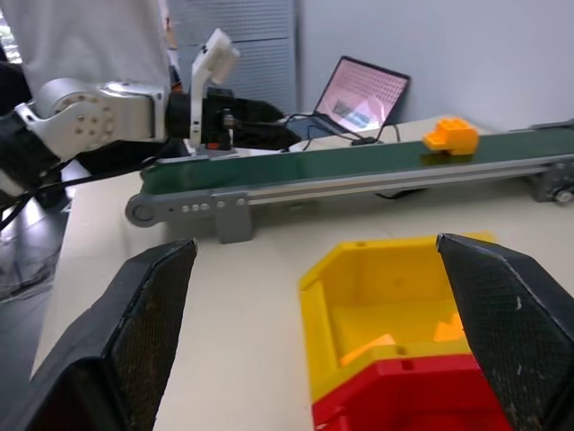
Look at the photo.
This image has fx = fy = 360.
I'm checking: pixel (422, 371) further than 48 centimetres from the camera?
no
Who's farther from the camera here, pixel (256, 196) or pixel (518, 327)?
pixel (256, 196)
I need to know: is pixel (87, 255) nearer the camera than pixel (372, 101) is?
yes
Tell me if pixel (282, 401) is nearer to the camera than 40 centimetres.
yes
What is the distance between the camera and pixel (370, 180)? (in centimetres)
41.9 centimetres
